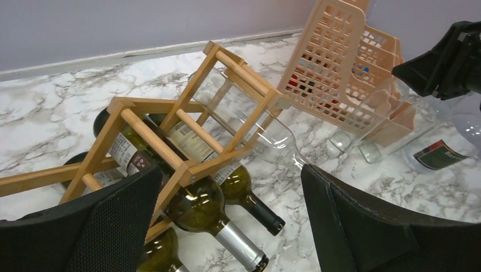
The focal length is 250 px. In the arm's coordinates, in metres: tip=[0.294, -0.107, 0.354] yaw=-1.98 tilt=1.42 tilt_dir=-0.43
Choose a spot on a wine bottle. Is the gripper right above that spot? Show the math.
Wine bottle: at (161, 249)
Going straight down, the gripper lands at: (209, 229)
Gap right in the image ≈ -0.060 m
Gap up in the image ≈ -0.015 m
Image right, in the arm's axes = (cos(yaw), sin(yaw)) = (cos(-1.98), sin(-1.98)) = (-0.398, -0.917)
Image up, in the arm's axes = (-sin(yaw), cos(yaw)) = (0.917, -0.398)
Move = gap right * image right + gap up * image up = -0.060 * (-0.398, -0.917) + (-0.015) * (0.917, -0.398) = (0.010, 0.061) m
New position = tip + move = (0.294, -0.107) + (0.010, 0.061) = (0.304, -0.046) m
Length of the move = sqrt(0.010^2 + 0.061^2) = 0.062 m
Lined up (within 0.02 m)? 0.062 >= 0.02, so no
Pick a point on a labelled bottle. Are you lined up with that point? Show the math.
Labelled bottle: at (109, 177)
Going straight down, the gripper lands at: (209, 229)
Gap right in the image ≈ -0.146 m
Gap up in the image ≈ 0.076 m
Image right, in the arm's axes = (cos(yaw), sin(yaw)) = (cos(-1.98), sin(-1.98)) = (-0.398, -0.917)
Image up, in the arm's axes = (-sin(yaw), cos(yaw)) = (0.917, -0.398)
Move = gap right * image right + gap up * image up = -0.146 * (-0.398, -0.917) + 0.076 * (0.917, -0.398) = (0.128, 0.104) m
New position = tip + move = (0.294, -0.107) + (0.128, 0.104) = (0.422, -0.003) m
Length of the move = sqrt(0.128^2 + 0.104^2) = 0.165 m
Lined up (within 0.02 m)? 0.165 >= 0.02, so no
